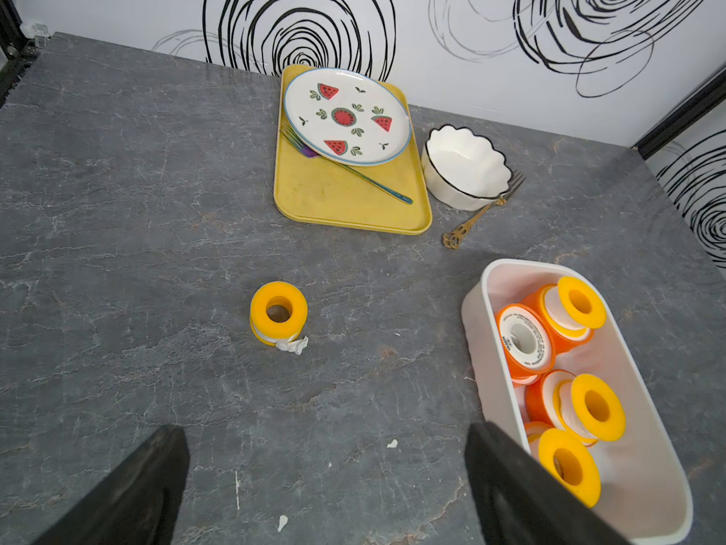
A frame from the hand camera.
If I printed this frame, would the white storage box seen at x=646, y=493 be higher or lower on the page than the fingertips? lower
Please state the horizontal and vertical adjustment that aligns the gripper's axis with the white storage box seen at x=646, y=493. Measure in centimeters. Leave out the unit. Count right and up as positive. +31, -25
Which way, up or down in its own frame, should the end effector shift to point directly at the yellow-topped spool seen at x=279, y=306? down
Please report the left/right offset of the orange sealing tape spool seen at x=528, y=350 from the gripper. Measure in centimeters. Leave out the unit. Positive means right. +21
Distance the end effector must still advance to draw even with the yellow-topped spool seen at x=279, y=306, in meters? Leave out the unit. 0.24
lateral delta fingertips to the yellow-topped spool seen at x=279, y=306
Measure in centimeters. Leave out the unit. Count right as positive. -5
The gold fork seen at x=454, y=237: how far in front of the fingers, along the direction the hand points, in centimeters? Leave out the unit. 37
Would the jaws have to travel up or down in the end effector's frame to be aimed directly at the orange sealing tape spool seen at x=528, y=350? down
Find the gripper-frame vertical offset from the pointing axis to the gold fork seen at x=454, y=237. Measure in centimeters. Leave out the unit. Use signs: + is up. -12
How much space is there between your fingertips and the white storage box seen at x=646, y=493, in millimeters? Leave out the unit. 416
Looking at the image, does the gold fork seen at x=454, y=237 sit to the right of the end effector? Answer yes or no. yes
